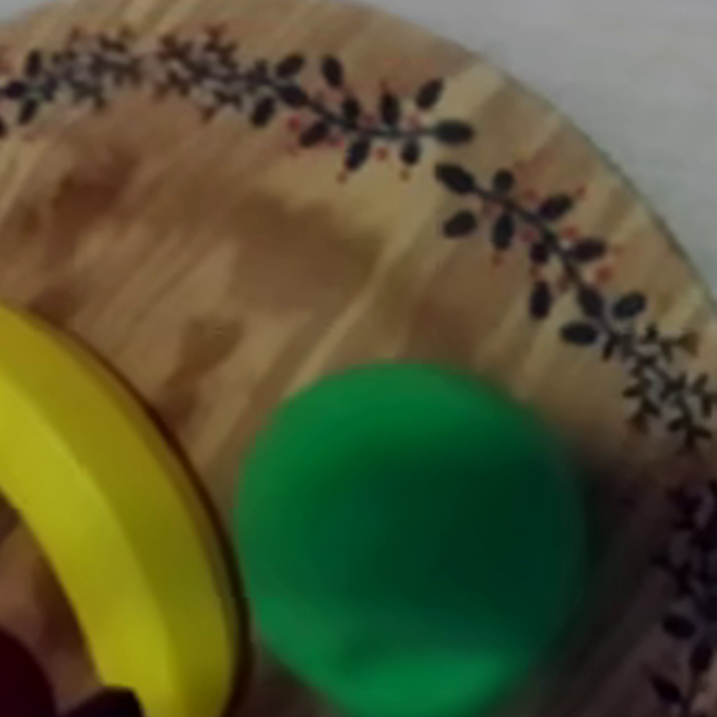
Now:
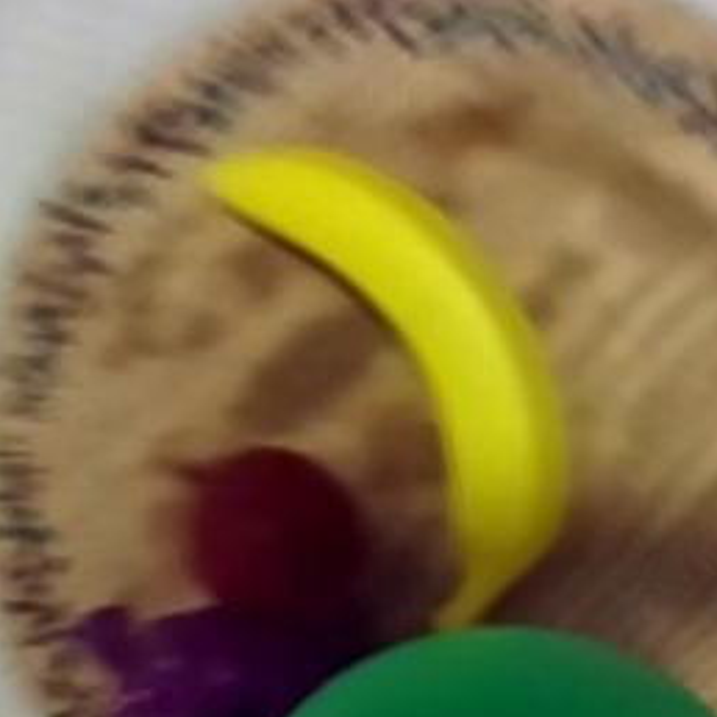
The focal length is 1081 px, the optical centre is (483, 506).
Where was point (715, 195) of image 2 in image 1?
[359, 216]
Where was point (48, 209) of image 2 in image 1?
out of view
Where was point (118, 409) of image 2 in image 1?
out of view
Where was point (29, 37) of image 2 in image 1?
out of view
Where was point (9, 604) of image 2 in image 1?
out of view
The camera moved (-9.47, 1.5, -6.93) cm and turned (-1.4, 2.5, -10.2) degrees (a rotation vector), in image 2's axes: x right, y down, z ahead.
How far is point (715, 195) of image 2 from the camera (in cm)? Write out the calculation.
Same point in image 1: (359, 216)
Lens distortion: too large to triangulate
Estimated depth ≈ 30.4 cm
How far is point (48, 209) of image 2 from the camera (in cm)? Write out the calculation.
Same point in image 1: out of view, so can't triangulate
Estimated depth ≈ 33.0 cm
